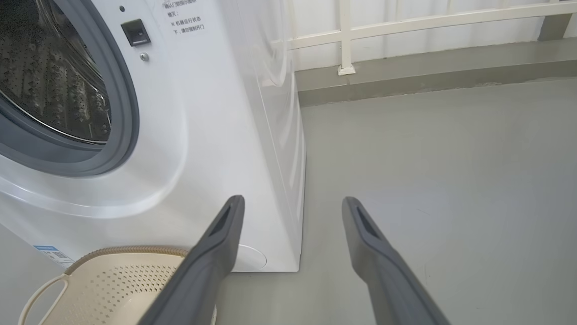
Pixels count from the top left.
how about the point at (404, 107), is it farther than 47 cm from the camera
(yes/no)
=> yes
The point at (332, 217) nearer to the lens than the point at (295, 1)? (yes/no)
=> yes
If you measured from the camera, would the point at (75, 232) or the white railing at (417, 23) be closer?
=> point at (75, 232)
